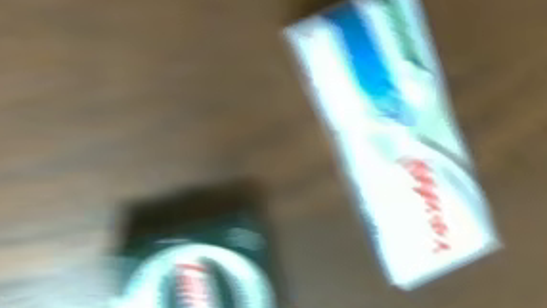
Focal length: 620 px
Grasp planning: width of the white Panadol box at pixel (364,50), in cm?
4.9cm.
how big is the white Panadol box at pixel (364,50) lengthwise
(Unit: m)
0.120m.
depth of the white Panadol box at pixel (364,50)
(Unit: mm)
247mm.
